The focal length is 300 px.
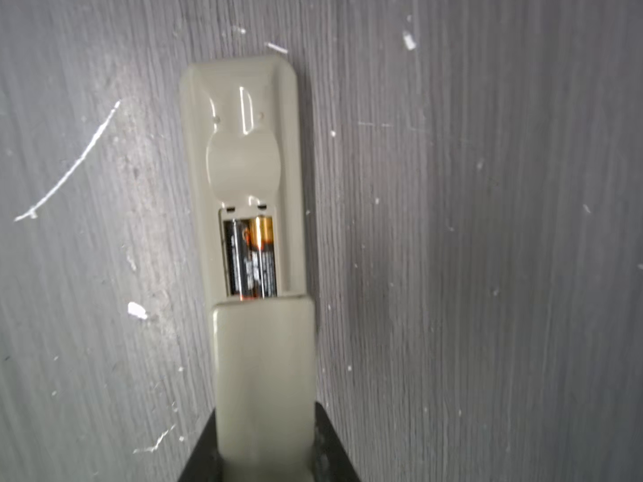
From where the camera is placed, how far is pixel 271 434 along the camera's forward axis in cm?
6.8

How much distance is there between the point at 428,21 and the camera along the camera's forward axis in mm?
141

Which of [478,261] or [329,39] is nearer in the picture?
[329,39]

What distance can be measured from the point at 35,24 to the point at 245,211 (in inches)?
4.82

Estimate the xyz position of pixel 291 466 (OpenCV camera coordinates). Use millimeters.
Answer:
(-7, 50, 70)

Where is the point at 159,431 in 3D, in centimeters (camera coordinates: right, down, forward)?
(-9.5, 10.6, 16.0)

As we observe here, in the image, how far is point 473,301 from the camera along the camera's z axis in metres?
0.172

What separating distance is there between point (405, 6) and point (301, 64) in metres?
0.049

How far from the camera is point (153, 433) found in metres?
0.160

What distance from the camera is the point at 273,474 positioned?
0.069 metres

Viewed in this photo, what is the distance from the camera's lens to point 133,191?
133 millimetres

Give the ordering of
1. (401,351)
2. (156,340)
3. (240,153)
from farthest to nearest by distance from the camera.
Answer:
(401,351) > (156,340) > (240,153)

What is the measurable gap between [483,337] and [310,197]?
0.117m

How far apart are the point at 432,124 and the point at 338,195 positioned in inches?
2.03

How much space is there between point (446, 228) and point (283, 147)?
90mm

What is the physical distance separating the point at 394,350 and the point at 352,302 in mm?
36

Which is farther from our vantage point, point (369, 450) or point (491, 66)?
point (369, 450)

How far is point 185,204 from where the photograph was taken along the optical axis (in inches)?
5.45

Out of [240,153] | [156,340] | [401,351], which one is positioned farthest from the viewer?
[401,351]

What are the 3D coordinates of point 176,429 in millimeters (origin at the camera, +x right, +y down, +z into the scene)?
(-85, 104, 161)

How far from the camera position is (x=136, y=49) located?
122mm

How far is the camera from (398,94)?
0.476 feet
